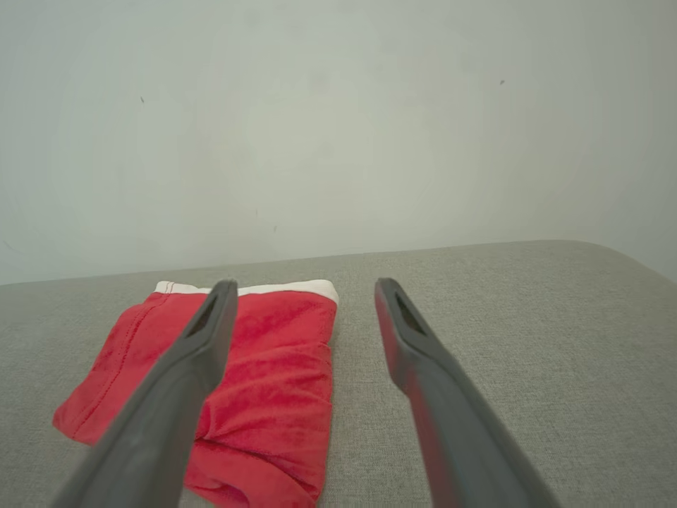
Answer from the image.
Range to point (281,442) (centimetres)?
18.8 cm
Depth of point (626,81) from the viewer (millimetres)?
559 mm
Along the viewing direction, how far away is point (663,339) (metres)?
0.283 m
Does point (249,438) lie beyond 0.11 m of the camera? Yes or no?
Yes
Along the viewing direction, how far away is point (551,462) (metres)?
0.196 m
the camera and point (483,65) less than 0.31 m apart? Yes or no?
No
